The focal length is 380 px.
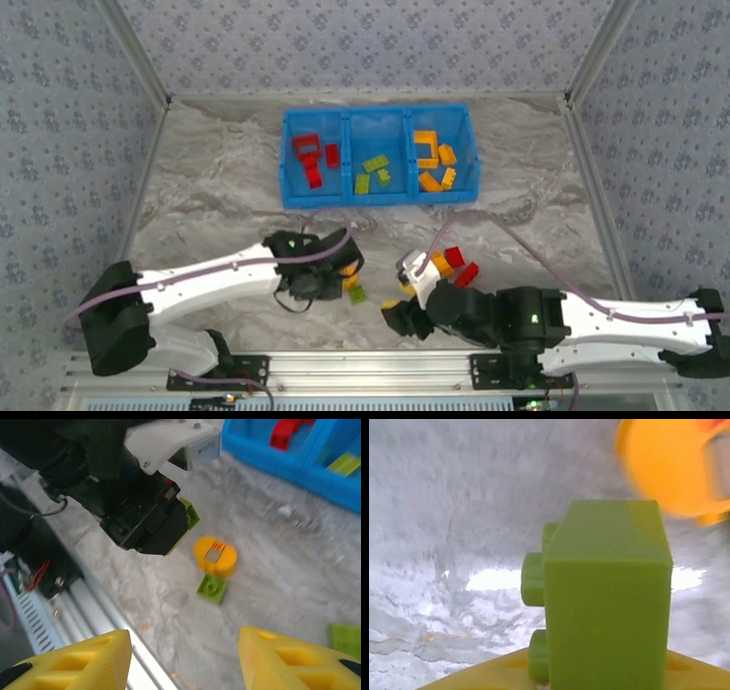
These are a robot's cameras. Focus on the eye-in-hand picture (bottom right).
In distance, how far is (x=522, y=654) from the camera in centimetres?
8.6

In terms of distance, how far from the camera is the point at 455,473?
0.460 ft

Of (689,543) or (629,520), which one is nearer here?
(629,520)

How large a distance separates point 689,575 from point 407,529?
11.0cm

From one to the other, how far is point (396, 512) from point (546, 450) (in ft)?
0.200

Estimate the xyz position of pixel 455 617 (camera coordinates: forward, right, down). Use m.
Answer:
(0.159, -0.037, 0.025)

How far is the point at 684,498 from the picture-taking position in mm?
106

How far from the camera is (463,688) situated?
0.243 feet

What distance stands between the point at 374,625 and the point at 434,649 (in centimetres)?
2.6

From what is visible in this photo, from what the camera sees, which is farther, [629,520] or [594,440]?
[594,440]

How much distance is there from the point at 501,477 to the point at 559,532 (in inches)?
3.25

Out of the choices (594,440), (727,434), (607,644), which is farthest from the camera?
(594,440)

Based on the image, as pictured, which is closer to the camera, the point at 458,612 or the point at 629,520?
the point at 629,520

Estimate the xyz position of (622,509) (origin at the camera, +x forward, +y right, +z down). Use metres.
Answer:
(0.073, 0.014, -0.009)

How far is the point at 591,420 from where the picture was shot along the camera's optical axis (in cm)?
13.1

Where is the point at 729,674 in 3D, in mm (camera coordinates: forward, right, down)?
(73, 36, 24)

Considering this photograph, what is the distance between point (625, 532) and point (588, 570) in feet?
0.042

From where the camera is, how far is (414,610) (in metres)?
0.159

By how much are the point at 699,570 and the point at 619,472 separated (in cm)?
5.1

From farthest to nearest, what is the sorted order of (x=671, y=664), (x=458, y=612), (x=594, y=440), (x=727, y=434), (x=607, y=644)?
(x=458, y=612) > (x=594, y=440) > (x=727, y=434) > (x=671, y=664) > (x=607, y=644)

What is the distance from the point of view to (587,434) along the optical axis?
132mm

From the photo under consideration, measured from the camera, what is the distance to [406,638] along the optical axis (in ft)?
0.535

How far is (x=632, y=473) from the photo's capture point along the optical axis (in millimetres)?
105
